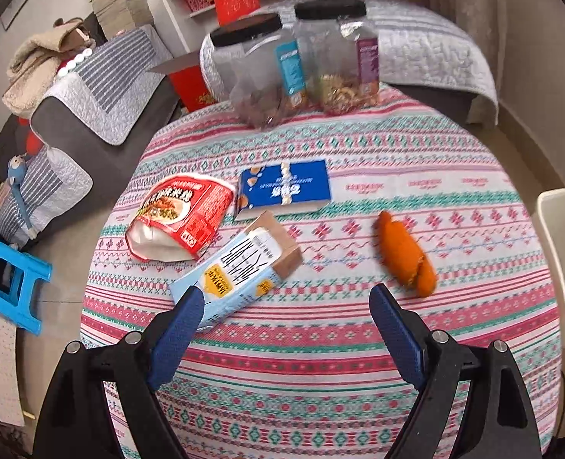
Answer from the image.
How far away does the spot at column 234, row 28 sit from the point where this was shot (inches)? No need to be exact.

8 inches

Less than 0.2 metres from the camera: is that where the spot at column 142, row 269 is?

No

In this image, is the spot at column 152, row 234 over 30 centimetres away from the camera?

No

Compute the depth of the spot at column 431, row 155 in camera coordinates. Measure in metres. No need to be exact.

0.24 metres

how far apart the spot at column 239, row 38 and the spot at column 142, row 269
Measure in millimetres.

299 millimetres

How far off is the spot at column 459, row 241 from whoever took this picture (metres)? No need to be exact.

0.18 metres

